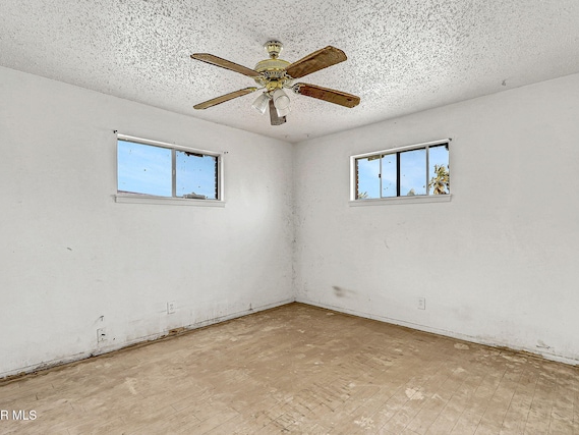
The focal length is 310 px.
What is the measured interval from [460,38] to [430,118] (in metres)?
1.52

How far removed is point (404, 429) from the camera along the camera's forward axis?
1940 millimetres

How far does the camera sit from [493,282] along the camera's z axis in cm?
319

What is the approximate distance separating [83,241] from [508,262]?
413 centimetres

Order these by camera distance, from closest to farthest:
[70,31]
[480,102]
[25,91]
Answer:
1. [70,31]
2. [25,91]
3. [480,102]

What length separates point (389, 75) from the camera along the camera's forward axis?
2.78 m

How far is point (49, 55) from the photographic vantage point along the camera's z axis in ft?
8.04

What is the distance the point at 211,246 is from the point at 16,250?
1895mm

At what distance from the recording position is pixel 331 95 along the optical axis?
7.49ft

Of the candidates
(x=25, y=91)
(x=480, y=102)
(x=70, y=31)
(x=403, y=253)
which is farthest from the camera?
(x=403, y=253)

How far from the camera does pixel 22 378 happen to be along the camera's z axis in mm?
2607

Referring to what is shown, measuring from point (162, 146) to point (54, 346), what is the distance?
2.24 meters

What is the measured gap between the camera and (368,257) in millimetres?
4217

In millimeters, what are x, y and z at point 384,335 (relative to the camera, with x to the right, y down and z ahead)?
(1068, 1331, 3546)

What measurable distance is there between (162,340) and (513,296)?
143 inches

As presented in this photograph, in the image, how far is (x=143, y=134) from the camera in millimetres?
3461

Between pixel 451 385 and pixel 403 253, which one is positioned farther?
pixel 403 253

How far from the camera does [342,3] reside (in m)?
1.86

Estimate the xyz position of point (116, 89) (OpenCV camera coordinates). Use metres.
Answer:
(-1.68, -1.25, 3.07)

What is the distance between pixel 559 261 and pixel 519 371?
1042 mm

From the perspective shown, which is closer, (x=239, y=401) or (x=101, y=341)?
(x=239, y=401)

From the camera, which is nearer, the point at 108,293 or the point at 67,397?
the point at 67,397

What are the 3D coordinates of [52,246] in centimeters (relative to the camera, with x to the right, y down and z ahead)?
(-213, 26, 284)
